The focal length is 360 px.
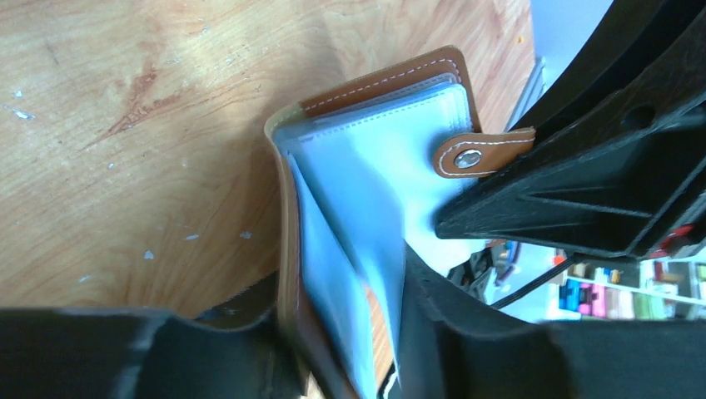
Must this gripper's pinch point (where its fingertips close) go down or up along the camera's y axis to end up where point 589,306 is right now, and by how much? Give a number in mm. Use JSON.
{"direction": "down", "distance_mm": 1066}

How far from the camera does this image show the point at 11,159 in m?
0.081

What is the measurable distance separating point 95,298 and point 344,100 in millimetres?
95

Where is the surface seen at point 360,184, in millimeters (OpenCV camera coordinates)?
(0, -6, 128)

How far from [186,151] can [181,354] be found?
0.097m

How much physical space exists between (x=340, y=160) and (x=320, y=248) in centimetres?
3.2

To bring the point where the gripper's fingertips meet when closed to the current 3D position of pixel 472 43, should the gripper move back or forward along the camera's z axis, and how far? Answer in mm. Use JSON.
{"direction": "forward", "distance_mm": 160}

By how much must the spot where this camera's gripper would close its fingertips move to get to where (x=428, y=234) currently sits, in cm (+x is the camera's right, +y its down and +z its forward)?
(3.1, -0.4, 0.7)

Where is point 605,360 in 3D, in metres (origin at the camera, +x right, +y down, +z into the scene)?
(0.022, 0.014, 0.032)

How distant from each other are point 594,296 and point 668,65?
177.98 inches

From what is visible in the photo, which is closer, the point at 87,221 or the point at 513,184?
the point at 87,221

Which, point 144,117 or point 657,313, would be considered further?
point 657,313

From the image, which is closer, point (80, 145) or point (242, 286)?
point (80, 145)

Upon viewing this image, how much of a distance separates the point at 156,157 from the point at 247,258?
4.9 cm

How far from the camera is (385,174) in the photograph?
0.428ft

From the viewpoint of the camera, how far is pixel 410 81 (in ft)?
0.387

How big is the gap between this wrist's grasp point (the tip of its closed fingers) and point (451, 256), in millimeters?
50

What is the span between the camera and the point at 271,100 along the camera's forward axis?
140mm

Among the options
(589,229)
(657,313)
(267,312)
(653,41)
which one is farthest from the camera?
(657,313)

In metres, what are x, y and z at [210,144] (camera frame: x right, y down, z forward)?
(-0.050, -0.020, 0.121)

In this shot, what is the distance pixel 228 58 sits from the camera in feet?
0.406

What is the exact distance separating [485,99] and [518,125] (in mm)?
220

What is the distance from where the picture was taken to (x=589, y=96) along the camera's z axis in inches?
5.12

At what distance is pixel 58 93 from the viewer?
0.087 m

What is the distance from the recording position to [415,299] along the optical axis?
0.085 metres

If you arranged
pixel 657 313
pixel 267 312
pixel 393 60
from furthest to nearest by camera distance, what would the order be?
pixel 657 313
pixel 393 60
pixel 267 312

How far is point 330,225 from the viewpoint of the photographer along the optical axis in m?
0.132
